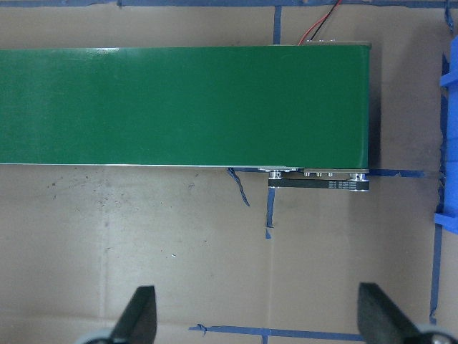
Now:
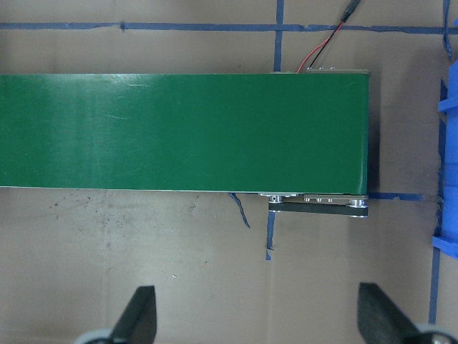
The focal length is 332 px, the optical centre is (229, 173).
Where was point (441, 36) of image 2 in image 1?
[442, 10]
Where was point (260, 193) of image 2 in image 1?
[259, 167]
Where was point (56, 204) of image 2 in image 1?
[53, 184]
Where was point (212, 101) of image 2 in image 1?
[211, 74]
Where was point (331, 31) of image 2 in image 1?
[331, 6]
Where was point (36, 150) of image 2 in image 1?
[32, 125]
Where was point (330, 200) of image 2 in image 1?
[330, 174]
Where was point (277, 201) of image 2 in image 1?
[277, 177]
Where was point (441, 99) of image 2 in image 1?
[442, 73]
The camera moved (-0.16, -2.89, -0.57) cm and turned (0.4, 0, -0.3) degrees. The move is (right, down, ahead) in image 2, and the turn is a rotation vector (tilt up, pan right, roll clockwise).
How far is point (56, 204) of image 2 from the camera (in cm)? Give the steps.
Match in image 1: (53, 184)
Lens distortion: small
With the camera's turn undone = (53, 184) rotated by (-0.4, 0, 0.3) degrees = (53, 185)
Disparity in y = 185 - 204 = -19 px
Pixels from centre = 185 - 173 = 12 px
Depth = (focal length * move down - pixels from centre * move ahead) / disparity = (332 * (-2.89) - 12 * (-0.57)) / (-19) = (-959.48 - (-6.84)) / (-19) = -952.64 / (-19) = 50.1 cm
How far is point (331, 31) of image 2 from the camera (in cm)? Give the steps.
Match in image 1: (331, 6)
Lens distortion: small
With the camera's turn undone = (331, 6) rotated by (-0.4, 0, 0.3) degrees = (332, 9)
Disparity in y = 9 - 31 = -22 px
Pixels from centre = 9 - 173 = -164 px
Depth = (focal length * move down - pixels from centre * move ahead) / disparity = (332 * (-2.89) - (-164) * (-0.57)) / (-22) = (-959.48 - 93.48) / (-22) = -1052.96 / (-22) = 47.9 cm
